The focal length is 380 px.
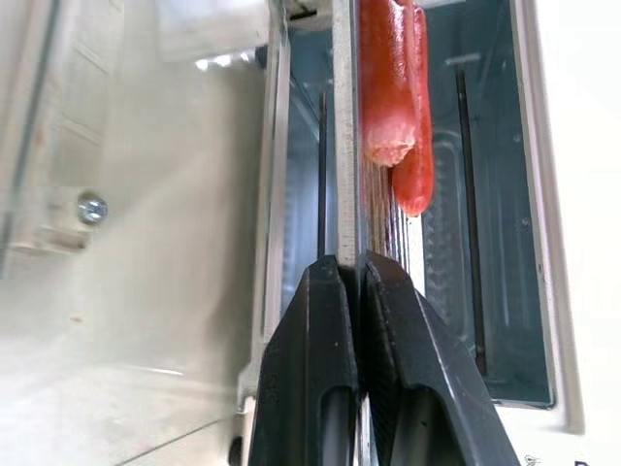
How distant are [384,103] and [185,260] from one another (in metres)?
0.17

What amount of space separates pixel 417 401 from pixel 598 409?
16.5 centimetres

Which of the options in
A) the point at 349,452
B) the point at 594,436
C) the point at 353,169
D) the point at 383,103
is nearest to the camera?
the point at 349,452

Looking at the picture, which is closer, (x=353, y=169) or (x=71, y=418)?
(x=353, y=169)

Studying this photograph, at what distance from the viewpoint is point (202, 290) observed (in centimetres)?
25.0

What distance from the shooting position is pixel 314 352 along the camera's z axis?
6.1 centimetres

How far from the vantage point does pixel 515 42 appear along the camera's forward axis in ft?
0.65

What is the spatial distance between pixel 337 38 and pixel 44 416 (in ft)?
0.53

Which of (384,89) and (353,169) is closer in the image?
(353,169)

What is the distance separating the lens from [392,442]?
6.2cm

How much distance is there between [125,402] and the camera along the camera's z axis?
0.18m

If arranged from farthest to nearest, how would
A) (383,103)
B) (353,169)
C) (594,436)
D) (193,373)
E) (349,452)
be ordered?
(193,373) > (594,436) > (383,103) > (353,169) > (349,452)

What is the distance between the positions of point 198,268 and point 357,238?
0.19 meters

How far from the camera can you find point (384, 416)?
0.209ft

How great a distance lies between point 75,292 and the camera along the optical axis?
0.16 metres

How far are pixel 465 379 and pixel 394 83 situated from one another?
89mm

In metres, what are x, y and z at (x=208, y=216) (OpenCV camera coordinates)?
(-0.067, -0.012, 0.264)

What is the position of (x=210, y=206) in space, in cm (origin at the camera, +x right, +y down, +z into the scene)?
(-6.7, -1.8, 26.8)

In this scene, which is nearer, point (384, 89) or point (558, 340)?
point (384, 89)

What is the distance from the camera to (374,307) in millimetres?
70

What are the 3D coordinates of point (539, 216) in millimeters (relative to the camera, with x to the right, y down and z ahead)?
(111, -7, 180)

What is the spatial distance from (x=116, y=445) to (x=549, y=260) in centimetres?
21.5

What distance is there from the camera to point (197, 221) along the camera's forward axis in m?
0.25
